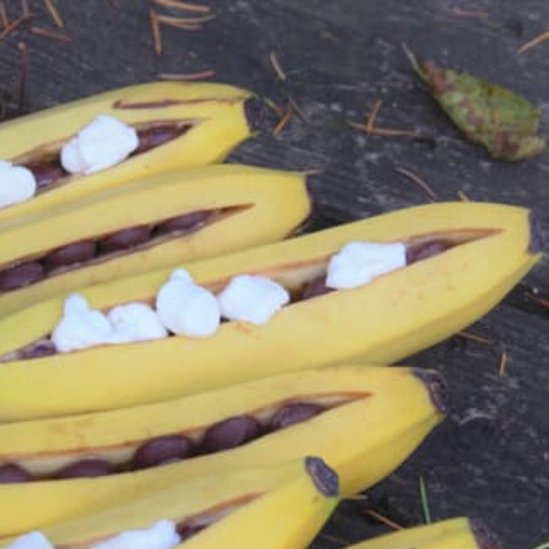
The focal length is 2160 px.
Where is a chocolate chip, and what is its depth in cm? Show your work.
Location: (162, 451)
Edge pixels: (133, 459), (192, 442)
Size in pixels = sqrt((192 - 133)**2 + (459 - 442)**2) = 61 px
Actual size ~ 1.5 cm
Distance from the camera = focal length * actual size / size in pixels = 2160 * 1.5 / 61 = 53.1 cm
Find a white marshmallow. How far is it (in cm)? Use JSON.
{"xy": [133, 546], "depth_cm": 51.2}
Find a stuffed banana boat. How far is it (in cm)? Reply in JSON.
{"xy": [232, 350], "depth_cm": 54.5}
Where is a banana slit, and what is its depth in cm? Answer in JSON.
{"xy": [284, 276], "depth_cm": 55.5}
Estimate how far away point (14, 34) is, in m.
0.65
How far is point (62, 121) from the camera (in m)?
0.58
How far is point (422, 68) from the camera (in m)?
0.65
